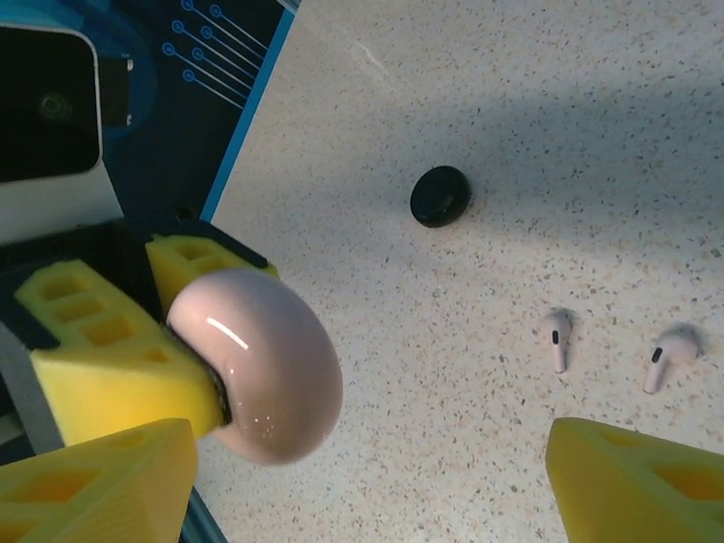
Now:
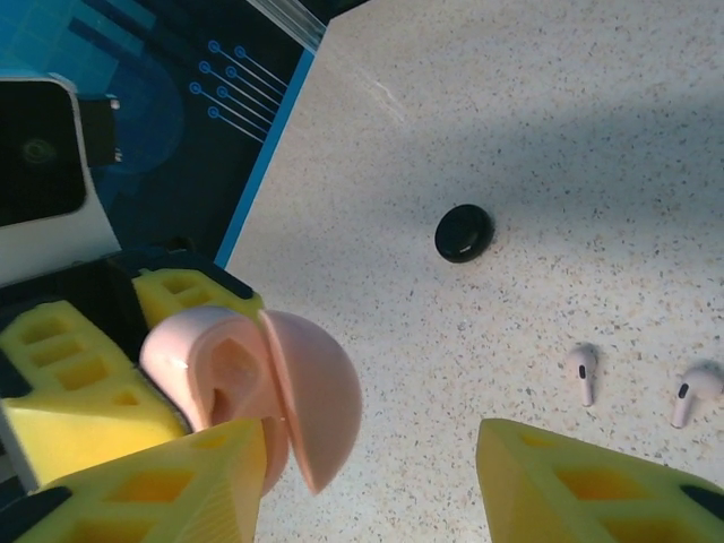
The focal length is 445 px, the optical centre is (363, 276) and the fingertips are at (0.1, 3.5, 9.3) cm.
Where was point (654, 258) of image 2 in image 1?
[633, 218]
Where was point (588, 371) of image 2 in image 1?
[562, 337]
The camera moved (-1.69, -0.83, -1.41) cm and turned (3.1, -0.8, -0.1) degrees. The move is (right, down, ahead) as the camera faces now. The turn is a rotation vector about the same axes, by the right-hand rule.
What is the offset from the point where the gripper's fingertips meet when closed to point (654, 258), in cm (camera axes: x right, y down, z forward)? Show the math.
Same point in image 1: (633, 218)
Lens distortion: small
Without the rotation = (633, 218) rotated by (-3.1, 0.8, 0.1) degrees = (640, 242)
Shift in y = 242 - 258 = -16 px
Pixels from centre = 242 - 276 = -34 px
Depth = (focal length * move down - pixels from centre * move ahead) / shift = (445 * (-0.83) - (-34) * (-1.41)) / (-16) = (-369.35 - 47.94) / (-16) = -417.29 / (-16) = 26.1 cm
Right of the camera ≈ 17.3 cm
Down from the camera ≈ -1.0 cm
From the fingertips = (right, down, depth) - fingertips = (17.3, -1.0, 26.1) - (0.1, 3.5, 9.3) = (17.2, -4.5, 16.8) cm
Between the fingers? no
